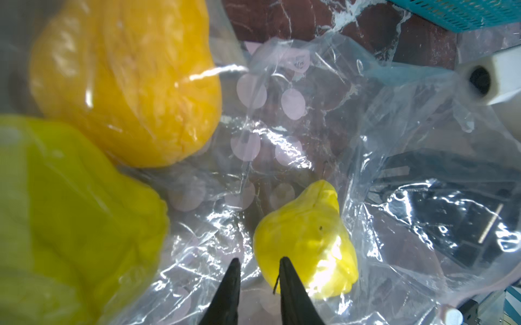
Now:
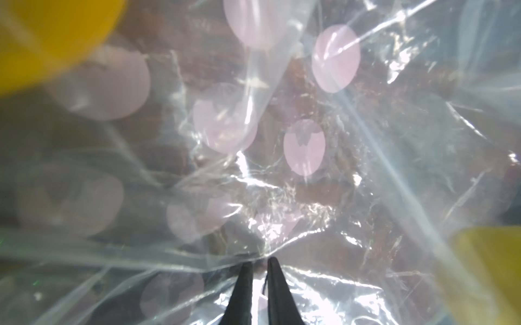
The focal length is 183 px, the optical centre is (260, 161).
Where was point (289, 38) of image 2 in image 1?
[296, 108]
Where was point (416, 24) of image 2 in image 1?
[367, 96]
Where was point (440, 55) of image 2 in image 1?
[386, 111]
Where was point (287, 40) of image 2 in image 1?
[295, 109]
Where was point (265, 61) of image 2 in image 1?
[285, 119]
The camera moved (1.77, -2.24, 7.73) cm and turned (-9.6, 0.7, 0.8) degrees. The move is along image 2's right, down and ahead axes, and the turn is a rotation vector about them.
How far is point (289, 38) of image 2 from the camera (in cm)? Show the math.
In image 1: (296, 108)
Lens distortion: small, but non-square pixels can throw off triangulation
Depth by eye ≈ 8.0 cm
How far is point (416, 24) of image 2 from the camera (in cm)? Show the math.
In image 1: (367, 96)
Lens distortion: small, but non-square pixels can throw off triangulation
Depth by eye ≈ 11.5 cm
